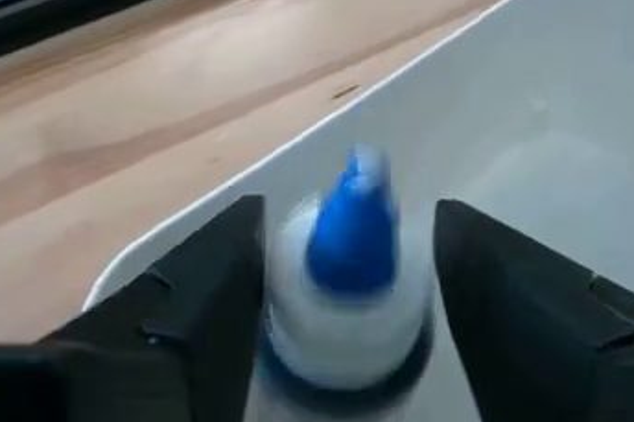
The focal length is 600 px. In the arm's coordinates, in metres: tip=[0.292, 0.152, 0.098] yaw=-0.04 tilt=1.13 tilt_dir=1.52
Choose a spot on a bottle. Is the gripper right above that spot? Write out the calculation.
Bottle: at (349, 275)
Spot straight below the gripper: (337, 416)
Error right in the image ≈ -0.004 m
Error up in the image ≈ -0.016 m (measured parallel to the ground, though from here the point appears above the landing spot)
Image right, in the arm's axes = (cos(yaw), sin(yaw)) = (cos(-0.04), sin(-0.04)) = (0.999, -0.040)
Image up, in the arm's axes = (-sin(yaw), cos(yaw)) = (0.040, 0.999)
Move = error right · image right + error up · image up = -0.004 · (0.999, -0.040) + (-0.016) · (0.040, 0.999) = (-0.005, -0.016) m
Target = tip + move = (0.292, 0.152) + (-0.005, -0.016) = (0.287, 0.136) m
Length of the move = √((-0.005)² + (-0.016)²) = 0.017 m
Lined up (within 0.02 m)? 0.017 < 0.02, so yes
